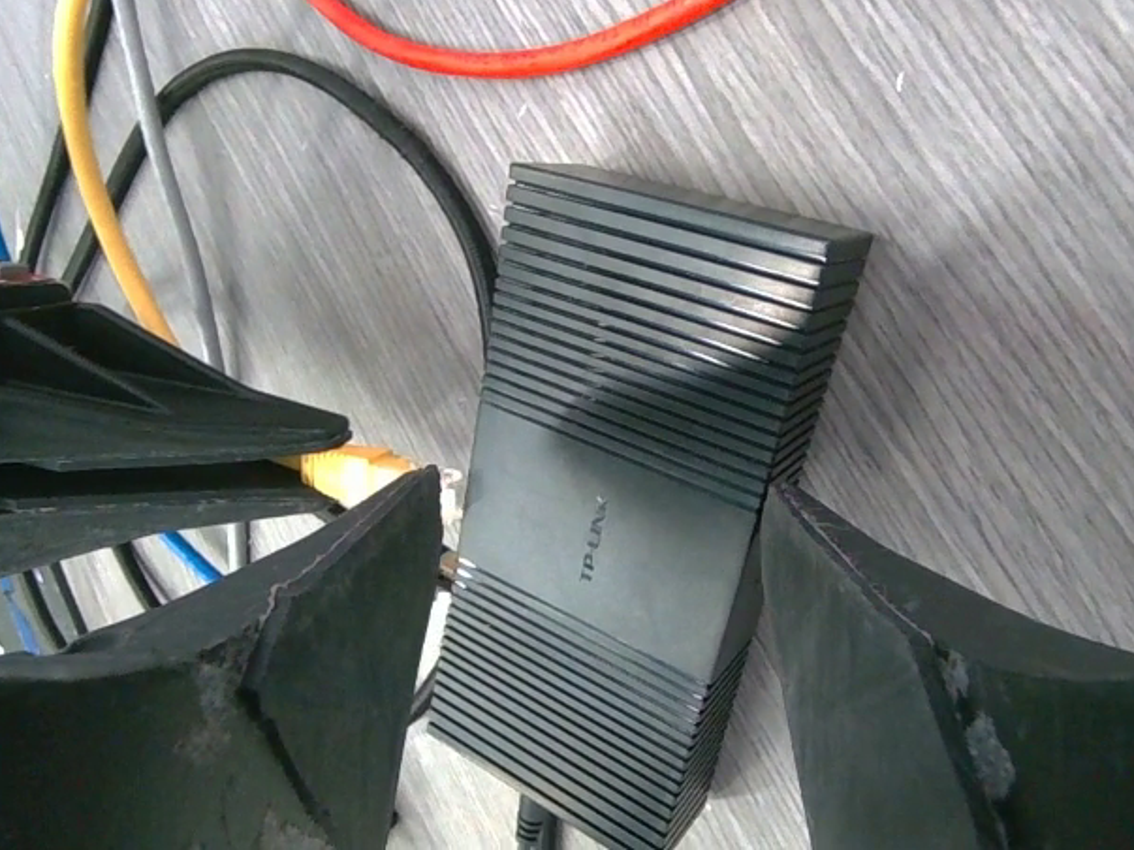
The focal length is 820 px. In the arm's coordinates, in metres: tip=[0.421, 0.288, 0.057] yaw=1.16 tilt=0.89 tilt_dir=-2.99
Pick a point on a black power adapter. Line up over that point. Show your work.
Black power adapter: at (672, 296)
Going straight down, the gripper lands at: (627, 479)
Error right in the image ~ 0.010 m
Error up in the image ~ 0.036 m
Image right, in the arm's axes = (cos(yaw), sin(yaw)) = (cos(1.16), sin(1.16)) = (0.399, 0.917)
Image up, in the arm's axes = (-sin(yaw), cos(yaw)) = (-0.917, 0.399)
Move = error right * image right + error up * image up = 0.010 * (0.399, 0.917) + 0.036 * (-0.917, 0.399) = (-0.029, 0.024) m
Target = tip + move = (0.421, 0.288) + (-0.029, 0.024) = (0.392, 0.312) m
Distance to move = sqrt((-0.029)**2 + 0.024**2) = 0.038 m
Lined up to begin with (within 0.02 m)? 0.038 >= 0.02, so no
